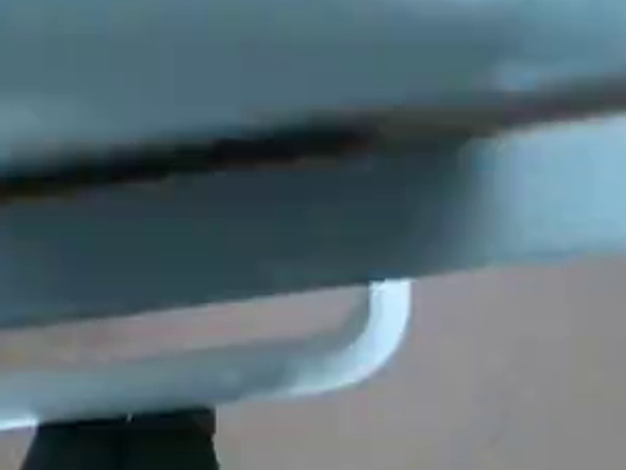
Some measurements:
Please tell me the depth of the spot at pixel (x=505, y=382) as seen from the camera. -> It's roughly 43.6 centimeters from the lens.
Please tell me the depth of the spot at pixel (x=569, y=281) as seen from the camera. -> It's roughly 42.6 centimeters from the lens.
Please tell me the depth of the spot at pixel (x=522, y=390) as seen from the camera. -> It's roughly 43.7 centimeters from the lens.
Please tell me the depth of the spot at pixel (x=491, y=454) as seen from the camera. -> It's roughly 44.4 centimeters from the lens.
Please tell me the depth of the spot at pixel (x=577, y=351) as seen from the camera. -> It's roughly 43.5 centimeters from the lens.
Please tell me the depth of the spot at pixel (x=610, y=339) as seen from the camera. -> It's roughly 43.5 centimeters from the lens.
